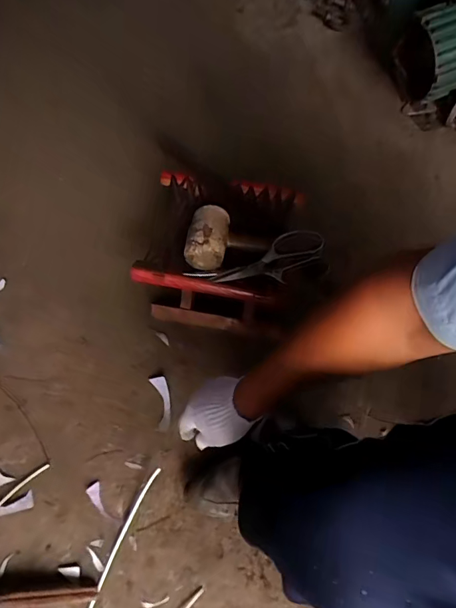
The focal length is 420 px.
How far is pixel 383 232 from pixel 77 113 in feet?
2.947

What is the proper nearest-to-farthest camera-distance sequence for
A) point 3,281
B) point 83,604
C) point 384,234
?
1. point 83,604
2. point 3,281
3. point 384,234

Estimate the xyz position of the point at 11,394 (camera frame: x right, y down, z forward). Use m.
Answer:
(-0.436, 0.181, 0.839)

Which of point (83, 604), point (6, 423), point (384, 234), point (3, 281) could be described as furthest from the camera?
point (384, 234)

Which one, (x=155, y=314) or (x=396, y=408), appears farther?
(x=155, y=314)

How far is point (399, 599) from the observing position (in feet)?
0.893

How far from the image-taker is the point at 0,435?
802 mm

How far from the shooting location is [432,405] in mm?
708

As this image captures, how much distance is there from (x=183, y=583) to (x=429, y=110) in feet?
3.646

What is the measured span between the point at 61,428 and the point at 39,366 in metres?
0.142

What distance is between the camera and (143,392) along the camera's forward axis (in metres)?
0.835

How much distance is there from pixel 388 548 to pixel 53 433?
69.6 centimetres

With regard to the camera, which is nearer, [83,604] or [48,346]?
[83,604]

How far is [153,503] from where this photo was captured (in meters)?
0.749

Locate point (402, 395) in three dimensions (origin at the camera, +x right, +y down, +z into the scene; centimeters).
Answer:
(29.8, 15.6, 71.2)

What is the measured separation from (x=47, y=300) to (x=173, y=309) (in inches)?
11.25

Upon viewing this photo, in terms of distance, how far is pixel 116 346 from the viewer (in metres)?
0.866

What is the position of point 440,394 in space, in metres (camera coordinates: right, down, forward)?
(0.353, 0.150, 0.693)

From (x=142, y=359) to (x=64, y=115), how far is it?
31.00 inches

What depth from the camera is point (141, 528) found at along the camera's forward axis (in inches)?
28.85

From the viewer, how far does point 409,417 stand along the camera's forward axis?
2.389ft

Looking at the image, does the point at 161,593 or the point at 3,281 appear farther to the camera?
the point at 3,281

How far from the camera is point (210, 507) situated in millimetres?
702
